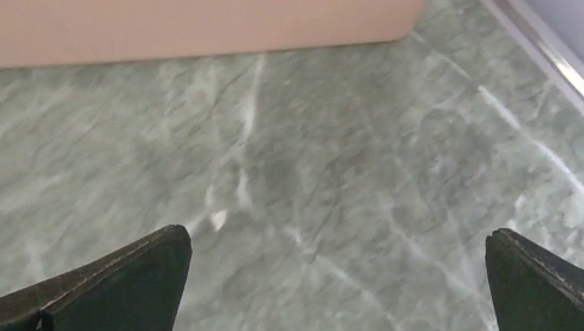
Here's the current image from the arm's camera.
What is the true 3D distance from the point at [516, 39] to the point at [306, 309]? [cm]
20.3 cm.
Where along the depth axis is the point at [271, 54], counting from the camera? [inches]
11.1 in.
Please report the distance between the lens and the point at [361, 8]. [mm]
244 mm.
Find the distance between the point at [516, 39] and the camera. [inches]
11.7 in.
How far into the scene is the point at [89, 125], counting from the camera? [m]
0.267 m.
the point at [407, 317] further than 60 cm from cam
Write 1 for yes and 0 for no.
0
